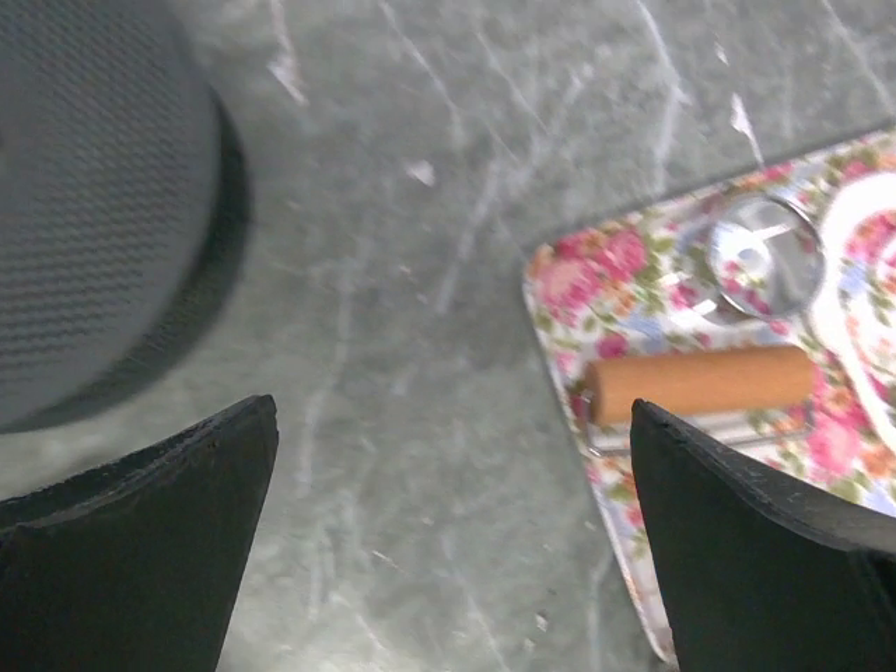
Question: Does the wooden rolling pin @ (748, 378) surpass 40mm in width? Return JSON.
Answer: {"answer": false}

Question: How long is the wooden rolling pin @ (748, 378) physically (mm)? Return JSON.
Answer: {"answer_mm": 107}

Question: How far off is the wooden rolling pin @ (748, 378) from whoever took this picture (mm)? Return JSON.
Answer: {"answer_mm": 278}

